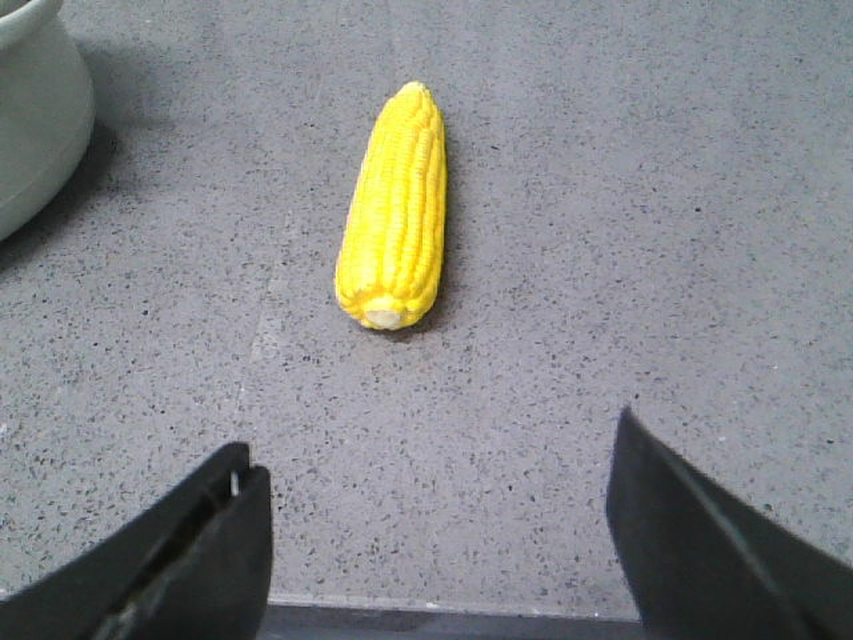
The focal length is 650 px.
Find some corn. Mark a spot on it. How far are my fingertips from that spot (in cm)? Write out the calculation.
Where the fingertips would meet: at (439, 484), depth ≈ 11.7 cm
Corn: at (396, 208), depth ≈ 32.3 cm
Forward = object depth - fingertip depth = 32.3 - 11.7 = 20.6 cm
Right of the fingertips ≈ -1.6 cm
Down from the fingertips ≈ -7.9 cm
Straight-line distance = √(forward² + right² + down²) = √(20.6² + (-1.6)² + (-7.9)²) = 22.1 cm
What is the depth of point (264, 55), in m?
0.498
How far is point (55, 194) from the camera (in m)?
0.389
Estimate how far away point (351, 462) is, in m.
0.291
